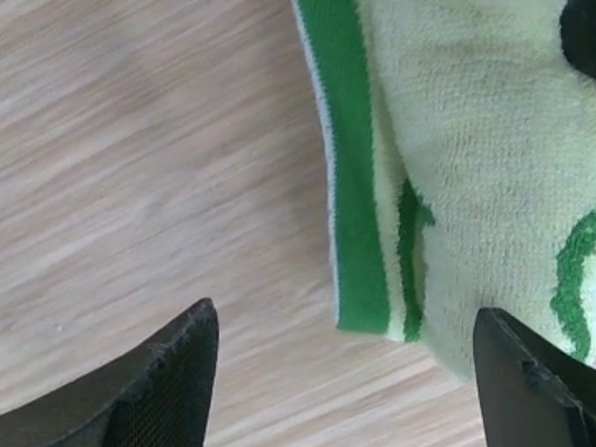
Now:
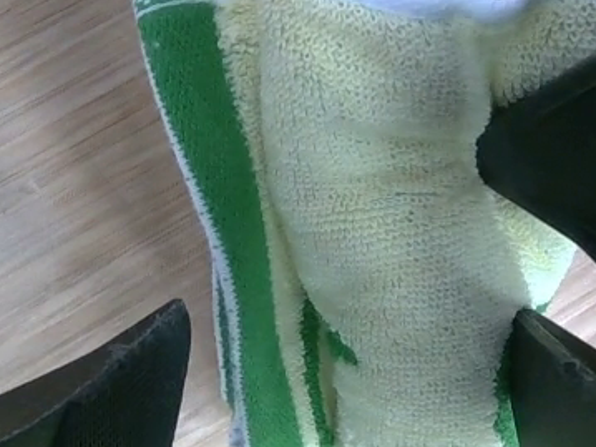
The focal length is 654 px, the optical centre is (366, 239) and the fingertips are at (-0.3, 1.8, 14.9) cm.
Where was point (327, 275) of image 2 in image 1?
[413, 135]
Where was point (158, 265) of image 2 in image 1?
[303, 141]
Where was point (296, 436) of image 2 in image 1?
[384, 298]
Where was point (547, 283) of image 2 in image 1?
out of view
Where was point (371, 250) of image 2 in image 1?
[447, 108]
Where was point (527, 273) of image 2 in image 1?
out of view
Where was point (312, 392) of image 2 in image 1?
[404, 263]
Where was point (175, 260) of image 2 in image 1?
[315, 139]
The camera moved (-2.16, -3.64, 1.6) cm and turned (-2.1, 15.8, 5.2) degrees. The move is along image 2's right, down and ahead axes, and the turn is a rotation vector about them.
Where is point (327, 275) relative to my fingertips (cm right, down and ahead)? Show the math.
Same point in image 1: (413, 135)
Lens distortion: small
Corrected for the turn = (413, 135) rotated by (2.1, -15.8, -5.2) degrees = (219, 112)
Disparity in y = 112 - 275 = -163 px
Pixels from centre = 112 - 239 = -127 px
Depth = (focal length · move down - pixels from centre · move ahead) / disparity = (654 · (-3.64) - (-127) · 1.6) / (-163) = (-2380.56 - (-203.2)) / (-163) = -2177.36 / (-163) = 13.4 cm
Right of the camera = (x - centre x) · depth / focal length = (327 - 366) · 13.4 / 654 = -0.8 cm
Down from the camera = (y - centre y) · depth / focal length = (275 - 239) · 13.4 / 654 = 0.7 cm
Offset = (right, down, depth) - fingertips = (-0.8, 0.7, 13.4) - (-0.3, 1.8, 14.9) = (-0.5, -1.1, -1.5) cm
If I closed now, would that point be between the fingertips? no
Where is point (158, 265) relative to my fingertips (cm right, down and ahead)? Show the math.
Same point in image 1: (303, 141)
Lens distortion: small
Corrected for the turn = (303, 141) rotated by (2.1, -15.8, -5.2) degrees = (99, 124)
Disparity in y = 124 - 265 = -141 px
Pixels from centre = 124 - 239 = -115 px
Depth = (focal length · move down - pixels from centre · move ahead) / disparity = (654 · (-3.64) - (-115) · 1.6) / (-141) = (-2380.56 - (-184)) / (-141) = -2196.56 / (-141) = 15.6 cm
Right of the camera = (x - centre x) · depth / focal length = (158 - 366) · 15.6 / 654 = -5.0 cm
Down from the camera = (y - centre y) · depth / focal length = (265 - 239) · 15.6 / 654 = 0.6 cm
Offset = (right, down, depth) - fingertips = (-5.0, 0.6, 15.6) - (-0.3, 1.8, 14.9) = (-4.7, -1.2, 0.7) cm
If I closed now, would that point be between the fingertips? maybe
